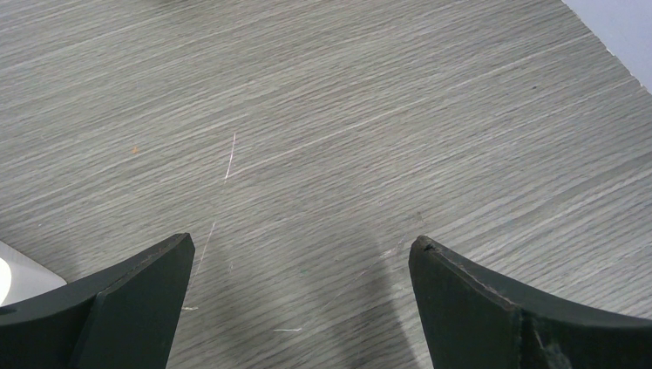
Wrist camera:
Question: 50 centimeters: is point (x=313, y=72) farther than that from the camera? Write 1 for yes and 0 for no.
Answer: 0

Question: Could you check if point (x=581, y=69) is closer to the camera than 56 centimeters? Write 1 for yes and 0 for no.
Answer: 1

Question: What's the depth to point (x=504, y=362)? Use a full sentence.
Answer: The camera is separated from point (x=504, y=362) by 7.9 centimeters.

Question: What is the distance between point (x=322, y=197) and point (x=504, y=362), measured point to point? Use a full sentence.
Answer: Point (x=322, y=197) and point (x=504, y=362) are 12.7 centimeters apart.

